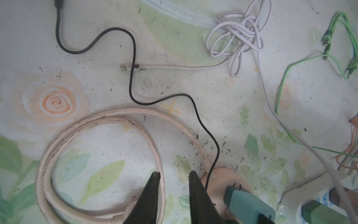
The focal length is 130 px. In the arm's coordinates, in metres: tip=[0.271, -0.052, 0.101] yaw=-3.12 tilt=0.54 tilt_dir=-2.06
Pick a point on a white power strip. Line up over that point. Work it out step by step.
White power strip: at (310, 193)
Going straight down, the gripper lands at: (155, 146)
Offset right in the picture ~ 0.316 m
Offset up in the picture ~ -0.114 m
Picture right, in the arm's axes = (cos(yaw), sin(yaw)) = (cos(-3.12), sin(-3.12)) = (-1.000, -0.022)
Picture up, in the arm's axes = (-sin(yaw), cos(yaw)) = (0.022, -1.000)
Move = offset right * picture right + offset up * picture up = 0.316 * (-1.000, -0.022) + (-0.114) * (0.022, -1.000) = (-0.319, 0.107) m
Target = tip + move = (0.271, -0.052) + (-0.319, 0.107) = (-0.048, 0.055) m
Distance to move = sqrt((-0.319)**2 + 0.107**2) = 0.336 m
Already lined up (within 0.02 m)? 0.336 >= 0.02, so no
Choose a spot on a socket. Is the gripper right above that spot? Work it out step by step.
Socket: at (218, 180)
Going straight down, the gripper lands at: (155, 146)
Offset right in the picture ~ 0.093 m
Offset up in the picture ~ -0.050 m
Picture right, in the arm's axes = (cos(yaw), sin(yaw)) = (cos(-3.12), sin(-3.12)) = (-1.000, -0.022)
Picture up, in the arm's axes = (-sin(yaw), cos(yaw)) = (0.022, -1.000)
Move = offset right * picture right + offset up * picture up = 0.093 * (-1.000, -0.022) + (-0.050) * (0.022, -1.000) = (-0.094, 0.048) m
Target = tip + move = (0.271, -0.052) + (-0.094, 0.048) = (0.177, -0.004) m
Distance to move = sqrt((-0.094)**2 + 0.048**2) = 0.106 m
Lined up (within 0.02 m)? 0.106 >= 0.02, so no
